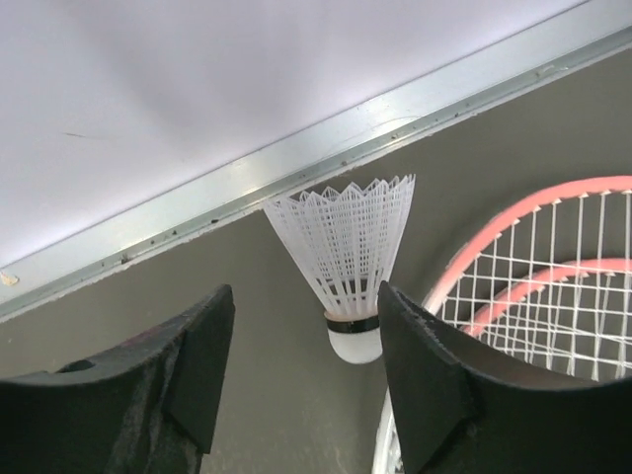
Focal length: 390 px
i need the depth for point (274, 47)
14.5 cm
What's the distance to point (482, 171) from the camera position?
18.2 cm
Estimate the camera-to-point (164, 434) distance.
7.6 cm
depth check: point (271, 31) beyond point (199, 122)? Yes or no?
No
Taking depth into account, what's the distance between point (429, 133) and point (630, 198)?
9.0 cm
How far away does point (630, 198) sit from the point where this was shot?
16.2 cm
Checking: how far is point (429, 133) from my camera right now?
18.9 cm
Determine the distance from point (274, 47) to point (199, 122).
4.9 cm
